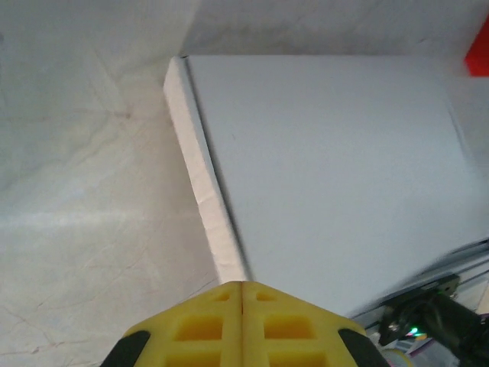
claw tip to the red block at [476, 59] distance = 34.0 cm
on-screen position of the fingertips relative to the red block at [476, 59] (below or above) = below
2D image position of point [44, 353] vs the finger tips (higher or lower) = lower
